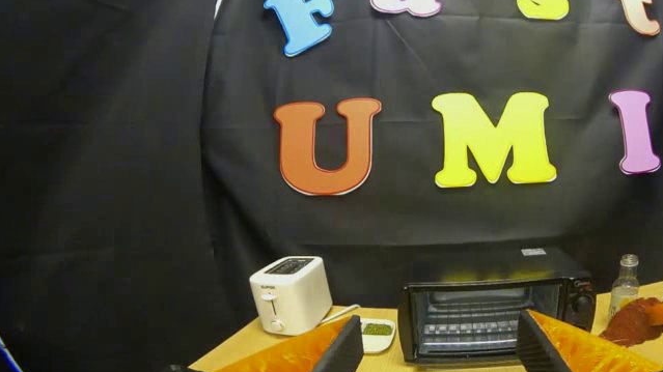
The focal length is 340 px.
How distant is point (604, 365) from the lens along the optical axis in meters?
0.066

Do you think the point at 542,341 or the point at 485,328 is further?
the point at 485,328

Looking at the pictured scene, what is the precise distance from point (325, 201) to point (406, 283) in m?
0.446

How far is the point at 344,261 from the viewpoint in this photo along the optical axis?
89.1cm

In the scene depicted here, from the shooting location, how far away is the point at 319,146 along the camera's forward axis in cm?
91.2

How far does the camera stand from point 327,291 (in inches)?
31.61

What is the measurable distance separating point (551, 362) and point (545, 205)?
32.21 inches

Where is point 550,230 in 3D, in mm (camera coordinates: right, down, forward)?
(567, 144, 729)

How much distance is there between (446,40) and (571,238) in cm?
73.5

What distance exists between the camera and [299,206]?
3.040ft

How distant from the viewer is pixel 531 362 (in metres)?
0.100

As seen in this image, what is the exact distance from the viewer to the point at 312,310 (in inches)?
27.36

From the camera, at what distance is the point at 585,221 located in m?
0.696

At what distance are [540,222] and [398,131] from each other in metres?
0.474

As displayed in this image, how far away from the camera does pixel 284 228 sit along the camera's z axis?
36.91 inches

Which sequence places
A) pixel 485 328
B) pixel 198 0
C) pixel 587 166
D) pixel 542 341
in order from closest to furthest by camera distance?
1. pixel 542 341
2. pixel 485 328
3. pixel 587 166
4. pixel 198 0

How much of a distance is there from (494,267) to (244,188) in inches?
28.09

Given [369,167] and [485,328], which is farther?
[369,167]

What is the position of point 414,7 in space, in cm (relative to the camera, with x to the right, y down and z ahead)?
(20.7, -61.0, 84.5)

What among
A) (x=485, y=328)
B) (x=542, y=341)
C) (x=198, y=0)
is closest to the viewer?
(x=542, y=341)

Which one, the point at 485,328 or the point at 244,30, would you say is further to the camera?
the point at 244,30

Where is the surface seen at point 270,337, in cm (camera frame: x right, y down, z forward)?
(-16.1, 36.9, 66.0)

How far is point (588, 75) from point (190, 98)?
1167 mm
